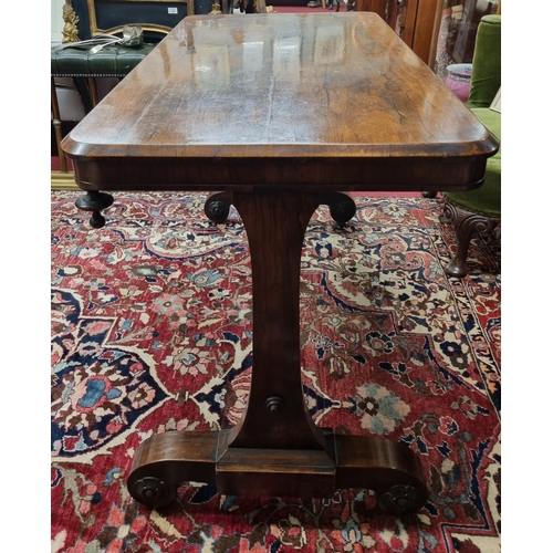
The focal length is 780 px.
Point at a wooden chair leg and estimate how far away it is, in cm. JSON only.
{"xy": [465, 235], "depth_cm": 221.0}
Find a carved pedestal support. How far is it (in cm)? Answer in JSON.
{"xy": [275, 396], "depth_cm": 156.2}
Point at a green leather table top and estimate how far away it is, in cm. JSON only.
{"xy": [97, 61], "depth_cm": 282.5}
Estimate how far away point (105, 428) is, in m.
1.781
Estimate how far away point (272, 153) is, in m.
1.312
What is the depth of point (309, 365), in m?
1.930
